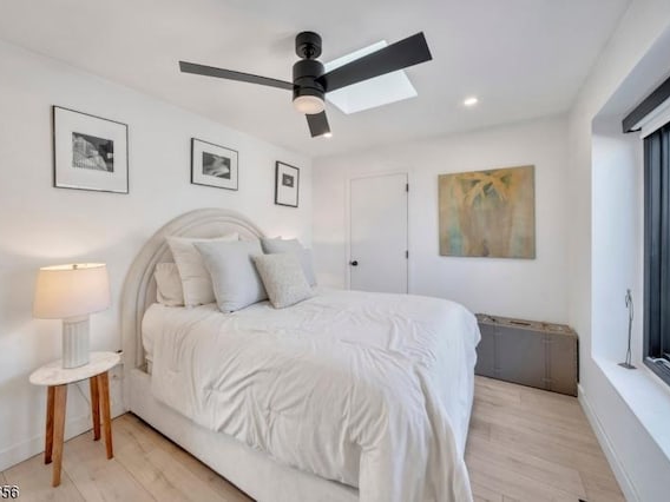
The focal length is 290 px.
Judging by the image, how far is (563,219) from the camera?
2.68 metres

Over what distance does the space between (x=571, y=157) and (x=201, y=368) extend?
3.22 metres

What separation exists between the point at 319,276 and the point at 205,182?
1.95 m

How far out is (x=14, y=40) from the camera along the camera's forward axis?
5.30 feet

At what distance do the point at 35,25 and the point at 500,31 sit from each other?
2.43 meters

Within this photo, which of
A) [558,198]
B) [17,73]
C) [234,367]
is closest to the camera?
[234,367]

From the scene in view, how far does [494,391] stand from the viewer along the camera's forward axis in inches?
96.0

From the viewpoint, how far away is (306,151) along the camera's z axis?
378 cm

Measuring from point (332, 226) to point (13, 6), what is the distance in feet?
10.1

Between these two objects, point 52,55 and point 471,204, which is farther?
point 471,204

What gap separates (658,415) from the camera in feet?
4.32

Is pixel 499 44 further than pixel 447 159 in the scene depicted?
No

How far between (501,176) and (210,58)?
2.68 m

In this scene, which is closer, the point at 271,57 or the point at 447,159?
the point at 271,57

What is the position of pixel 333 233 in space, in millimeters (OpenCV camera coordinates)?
(-29, -228, 3938)

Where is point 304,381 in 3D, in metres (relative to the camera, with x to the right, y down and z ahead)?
(-0.12, 0.52, 1.17)

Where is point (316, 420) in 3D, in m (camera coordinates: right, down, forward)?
(-0.07, 0.64, 1.11)

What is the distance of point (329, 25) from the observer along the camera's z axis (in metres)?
1.50

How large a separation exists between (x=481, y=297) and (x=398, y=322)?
1790 millimetres

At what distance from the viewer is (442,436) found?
1.01 m

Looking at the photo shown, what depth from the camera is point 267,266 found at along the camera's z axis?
2126 mm

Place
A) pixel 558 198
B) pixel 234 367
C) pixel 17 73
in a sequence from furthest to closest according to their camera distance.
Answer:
pixel 558 198, pixel 17 73, pixel 234 367

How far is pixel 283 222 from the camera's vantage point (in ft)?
12.0
